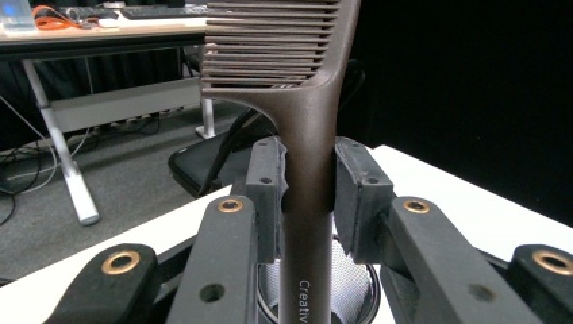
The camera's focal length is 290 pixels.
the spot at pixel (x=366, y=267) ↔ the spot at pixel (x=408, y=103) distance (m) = 1.114
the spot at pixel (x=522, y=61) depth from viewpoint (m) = 0.846
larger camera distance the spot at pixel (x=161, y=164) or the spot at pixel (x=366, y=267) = spot at pixel (x=161, y=164)
